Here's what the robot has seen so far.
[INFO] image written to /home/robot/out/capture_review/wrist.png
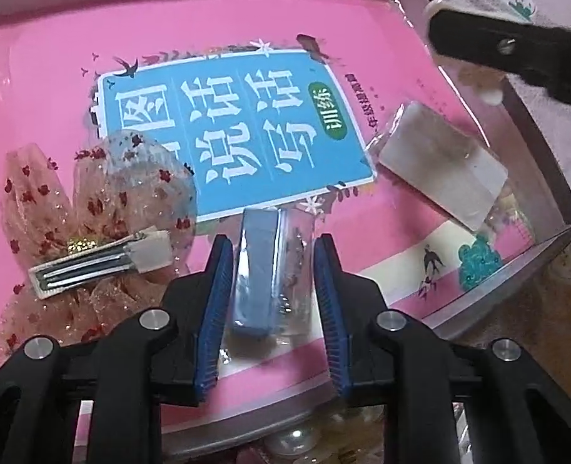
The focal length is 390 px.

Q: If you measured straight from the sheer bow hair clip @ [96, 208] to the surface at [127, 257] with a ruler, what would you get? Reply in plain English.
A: Straight line: 0.8in.
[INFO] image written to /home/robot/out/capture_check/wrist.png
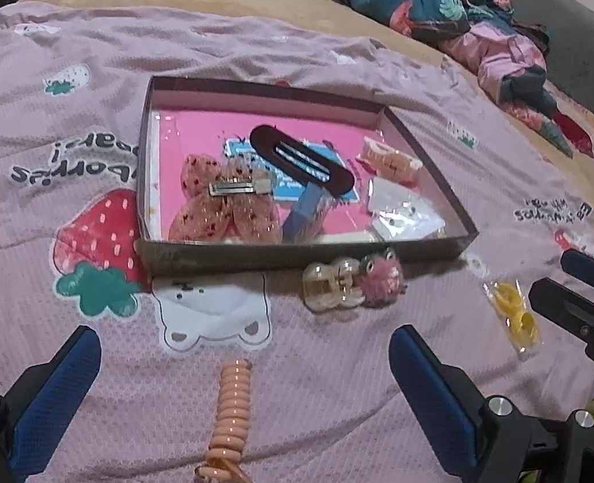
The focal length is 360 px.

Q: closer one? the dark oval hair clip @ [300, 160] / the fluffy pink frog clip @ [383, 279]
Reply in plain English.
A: Going with the fluffy pink frog clip.
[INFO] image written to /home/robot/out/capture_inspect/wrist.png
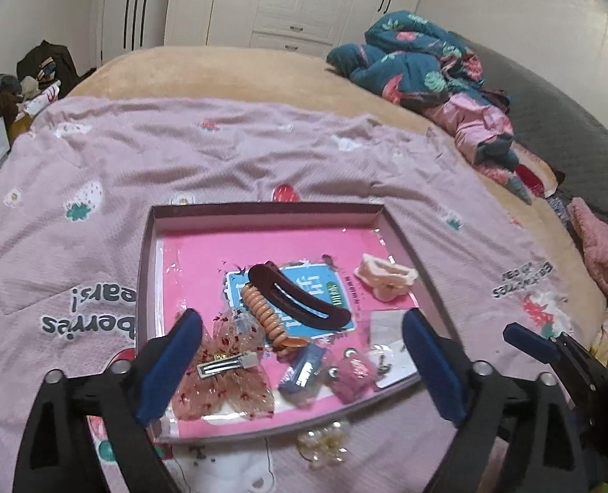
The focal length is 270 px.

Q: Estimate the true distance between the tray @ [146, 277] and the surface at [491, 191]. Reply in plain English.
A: About 35.1in apart.
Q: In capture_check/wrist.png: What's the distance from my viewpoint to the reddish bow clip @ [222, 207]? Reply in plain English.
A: 10.2in or so.
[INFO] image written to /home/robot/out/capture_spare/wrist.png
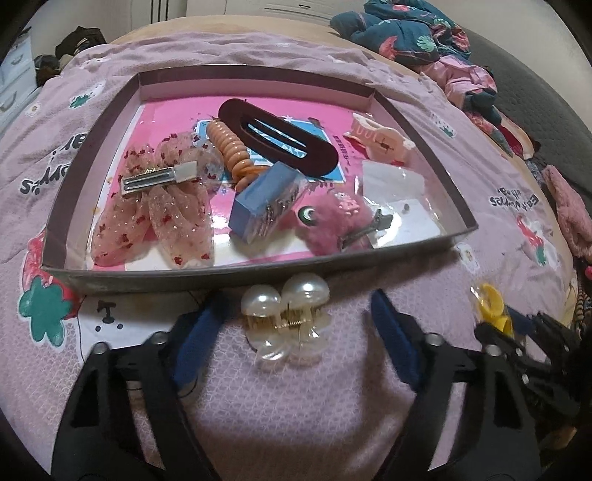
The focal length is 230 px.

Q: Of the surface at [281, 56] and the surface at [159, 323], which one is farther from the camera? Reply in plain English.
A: The surface at [281, 56] is deeper.
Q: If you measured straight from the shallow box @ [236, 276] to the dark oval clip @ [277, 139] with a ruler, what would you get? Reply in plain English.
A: It's about 4.7in.
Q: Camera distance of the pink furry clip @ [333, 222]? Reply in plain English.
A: About 4.9in from the camera.
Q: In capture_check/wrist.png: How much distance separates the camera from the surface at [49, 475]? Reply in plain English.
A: Estimated at 4.8in.
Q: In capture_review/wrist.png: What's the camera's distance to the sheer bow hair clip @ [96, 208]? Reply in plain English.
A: That's 4.5in.
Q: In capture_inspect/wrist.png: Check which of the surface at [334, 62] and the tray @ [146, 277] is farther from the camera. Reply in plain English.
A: The surface at [334, 62] is more distant.
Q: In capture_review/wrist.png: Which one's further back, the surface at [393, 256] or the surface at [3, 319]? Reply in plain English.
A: Looks like the surface at [393, 256].
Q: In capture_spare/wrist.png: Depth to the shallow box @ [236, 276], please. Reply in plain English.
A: 3.7in or so.
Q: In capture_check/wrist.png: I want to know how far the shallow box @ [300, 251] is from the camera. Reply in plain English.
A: Close to 9.6in.
